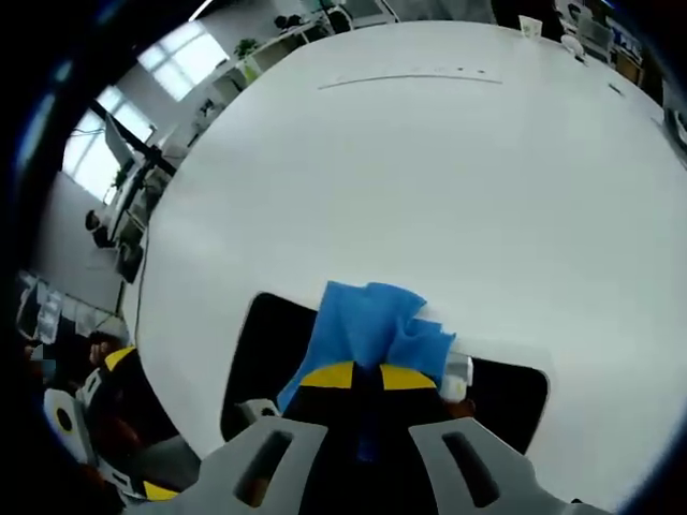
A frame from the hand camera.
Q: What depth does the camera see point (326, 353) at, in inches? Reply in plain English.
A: The camera is separated from point (326, 353) by 4.8 in.
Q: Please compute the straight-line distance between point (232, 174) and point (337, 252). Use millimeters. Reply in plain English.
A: A straight line from point (232, 174) to point (337, 252) would be 244 mm long.
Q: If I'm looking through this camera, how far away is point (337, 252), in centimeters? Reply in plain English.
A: Point (337, 252) has a depth from the camera of 17.4 cm.
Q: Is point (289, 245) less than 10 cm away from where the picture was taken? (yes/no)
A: no
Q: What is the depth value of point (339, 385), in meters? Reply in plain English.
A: Measured from the camera, point (339, 385) is 0.086 m away.
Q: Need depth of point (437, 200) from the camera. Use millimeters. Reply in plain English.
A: Seen from the camera, point (437, 200) lies at a depth of 163 mm.
